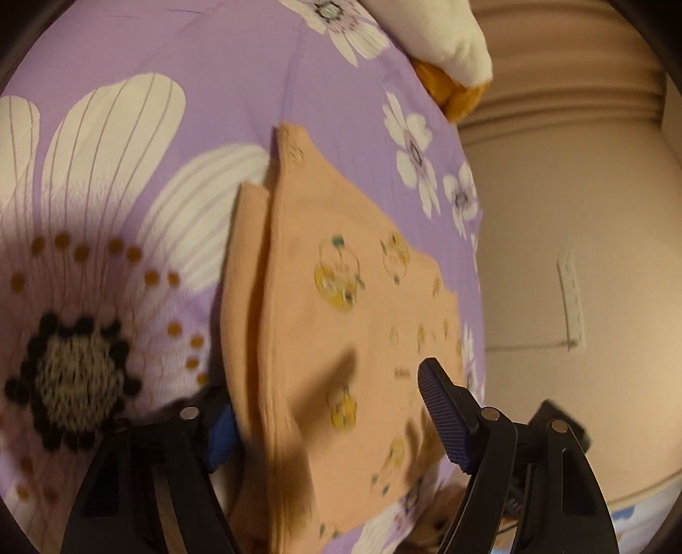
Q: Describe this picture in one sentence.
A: A gripper with two dark fingers is over a folded peach cloth item with small printed figures, which lies on a purple floral sheet beside a pale wall.
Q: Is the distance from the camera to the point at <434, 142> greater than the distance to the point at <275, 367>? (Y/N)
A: Y.
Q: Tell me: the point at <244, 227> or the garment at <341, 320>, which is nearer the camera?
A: point at <244, 227>
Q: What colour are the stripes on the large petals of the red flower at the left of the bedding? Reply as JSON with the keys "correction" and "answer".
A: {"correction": "The large flower's petals are white, not red.", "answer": "The thin lines on the petals are purplish grey."}
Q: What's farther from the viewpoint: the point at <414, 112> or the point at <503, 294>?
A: point at <503, 294>
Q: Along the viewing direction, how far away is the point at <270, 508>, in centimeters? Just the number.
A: 6.8
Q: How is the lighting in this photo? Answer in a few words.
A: Dim and warm, with some shadows.
